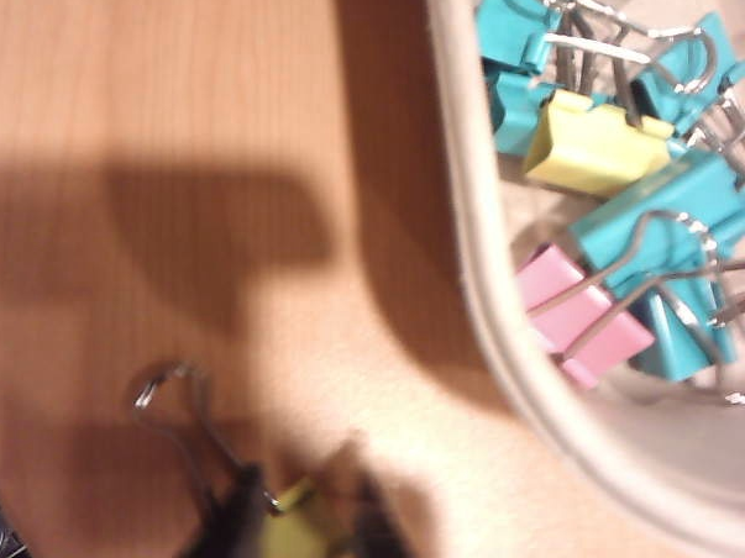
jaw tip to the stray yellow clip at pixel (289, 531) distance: 1.3 cm.
